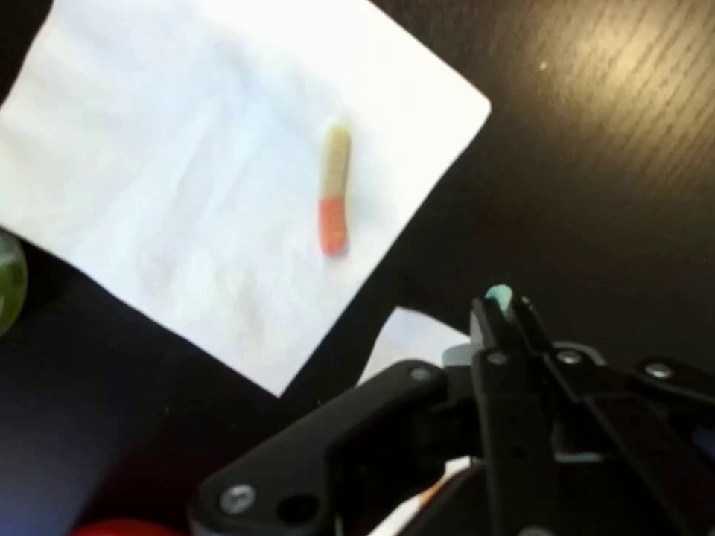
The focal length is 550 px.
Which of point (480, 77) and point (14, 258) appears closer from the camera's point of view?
point (480, 77)

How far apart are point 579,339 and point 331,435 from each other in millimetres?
184

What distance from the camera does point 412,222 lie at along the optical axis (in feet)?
0.795

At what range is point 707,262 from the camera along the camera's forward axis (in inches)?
9.21

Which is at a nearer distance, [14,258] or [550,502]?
[550,502]

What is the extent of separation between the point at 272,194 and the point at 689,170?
7.16 inches

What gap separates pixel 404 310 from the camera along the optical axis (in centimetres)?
25.3

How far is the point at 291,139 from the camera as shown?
0.238 m

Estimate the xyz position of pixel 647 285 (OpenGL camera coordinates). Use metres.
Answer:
(0.133, -0.008, -0.239)

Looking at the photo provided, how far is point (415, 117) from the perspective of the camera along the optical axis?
231 millimetres

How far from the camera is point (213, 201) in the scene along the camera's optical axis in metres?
0.248

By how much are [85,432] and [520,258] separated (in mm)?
229

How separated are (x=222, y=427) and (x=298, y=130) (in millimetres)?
149

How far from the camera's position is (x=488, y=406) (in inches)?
3.90

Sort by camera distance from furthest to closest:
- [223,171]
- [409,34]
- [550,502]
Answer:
[223,171] → [409,34] → [550,502]

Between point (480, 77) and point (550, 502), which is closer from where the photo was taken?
point (550, 502)

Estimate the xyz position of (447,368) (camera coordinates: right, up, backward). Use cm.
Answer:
(2.2, -2.4, -13.1)

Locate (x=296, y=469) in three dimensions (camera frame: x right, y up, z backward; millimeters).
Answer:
(-10, -33, -92)

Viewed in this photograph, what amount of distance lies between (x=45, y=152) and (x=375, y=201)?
0.471 feet

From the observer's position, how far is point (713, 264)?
0.767 feet

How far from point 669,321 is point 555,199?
80 mm

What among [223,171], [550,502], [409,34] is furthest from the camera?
[223,171]

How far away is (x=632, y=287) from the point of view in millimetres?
240
